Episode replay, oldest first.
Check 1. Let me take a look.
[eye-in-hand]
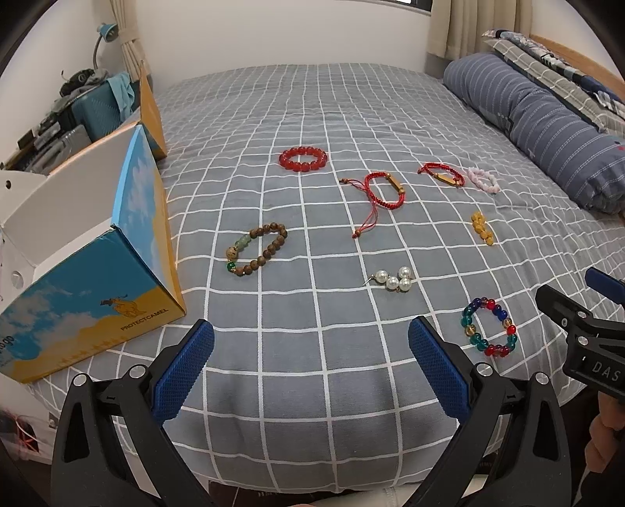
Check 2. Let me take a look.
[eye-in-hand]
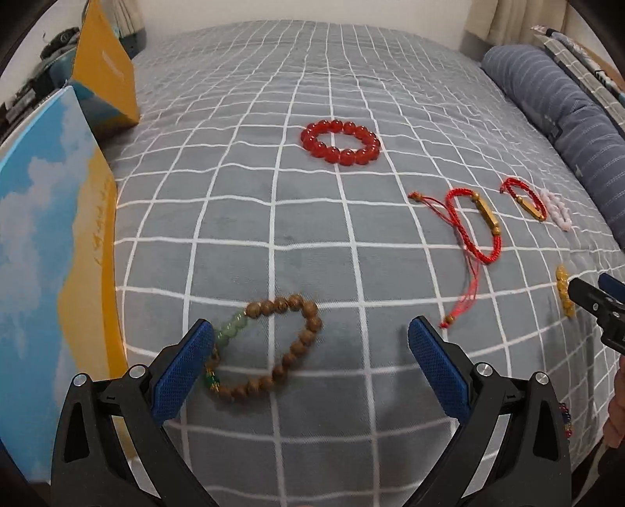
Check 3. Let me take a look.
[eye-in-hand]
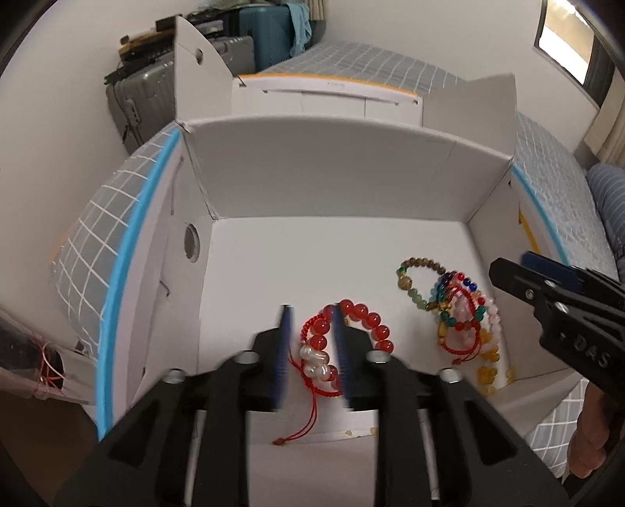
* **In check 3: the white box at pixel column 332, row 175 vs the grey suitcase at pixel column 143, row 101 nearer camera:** the white box
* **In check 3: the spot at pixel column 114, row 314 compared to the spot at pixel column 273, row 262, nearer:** the spot at pixel column 114, row 314
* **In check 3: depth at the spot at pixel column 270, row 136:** 16.9 centimetres
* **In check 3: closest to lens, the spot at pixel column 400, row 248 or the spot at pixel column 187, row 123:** the spot at pixel column 187, row 123
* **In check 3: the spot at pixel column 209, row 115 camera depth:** 21.0 centimetres
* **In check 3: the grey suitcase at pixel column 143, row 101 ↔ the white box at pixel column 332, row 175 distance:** 52.7 centimetres
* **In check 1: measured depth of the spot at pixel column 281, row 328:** 18.7 centimetres
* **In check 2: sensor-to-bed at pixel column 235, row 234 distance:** 14.4 centimetres
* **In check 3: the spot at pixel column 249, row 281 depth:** 21.6 centimetres
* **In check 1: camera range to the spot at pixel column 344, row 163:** 34.0 centimetres
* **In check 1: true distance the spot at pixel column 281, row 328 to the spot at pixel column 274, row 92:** 81.5 centimetres
